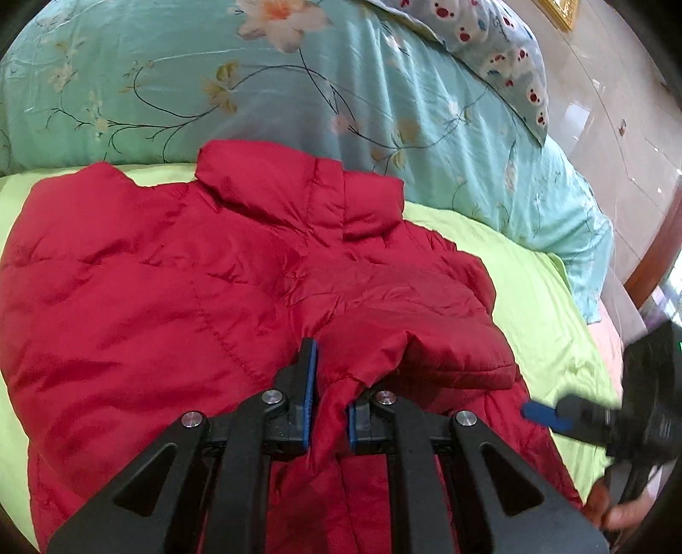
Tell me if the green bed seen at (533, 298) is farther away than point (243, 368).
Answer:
yes
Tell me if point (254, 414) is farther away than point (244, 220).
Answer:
no
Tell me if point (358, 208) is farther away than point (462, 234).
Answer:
no
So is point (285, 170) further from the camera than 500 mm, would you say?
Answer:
no
